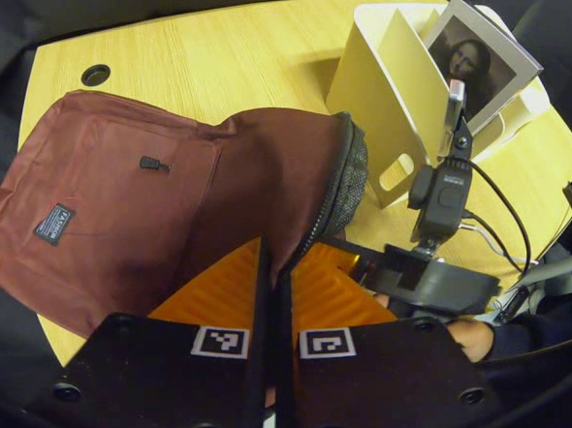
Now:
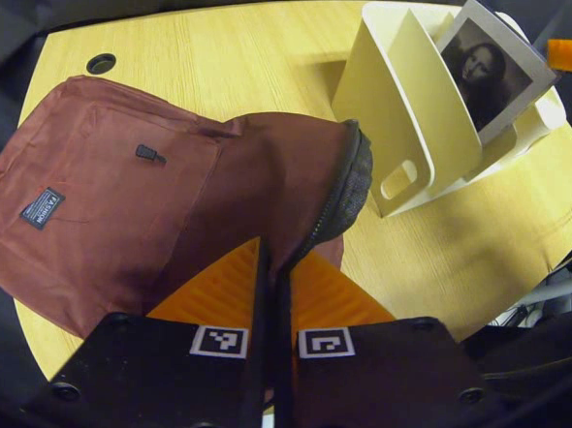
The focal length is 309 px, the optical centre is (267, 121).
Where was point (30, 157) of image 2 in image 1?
[36, 175]
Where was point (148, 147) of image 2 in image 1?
[151, 157]
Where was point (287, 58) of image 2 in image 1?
[279, 59]
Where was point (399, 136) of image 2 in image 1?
[395, 130]
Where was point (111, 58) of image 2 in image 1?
[104, 69]
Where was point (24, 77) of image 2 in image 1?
[18, 93]
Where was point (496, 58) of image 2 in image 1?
[481, 53]
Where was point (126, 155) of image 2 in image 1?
[130, 166]
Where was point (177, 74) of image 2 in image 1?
[173, 80]
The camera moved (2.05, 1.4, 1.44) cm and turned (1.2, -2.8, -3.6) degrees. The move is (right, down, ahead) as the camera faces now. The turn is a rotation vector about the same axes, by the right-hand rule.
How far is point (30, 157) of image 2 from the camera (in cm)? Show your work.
Same point in image 1: (36, 175)
Lens distortion: too large to triangulate
Depth by eye ≈ 29.2 cm
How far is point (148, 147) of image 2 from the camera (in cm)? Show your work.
Same point in image 1: (151, 157)
Lens distortion: too large to triangulate
Depth by eye ≈ 34.1 cm
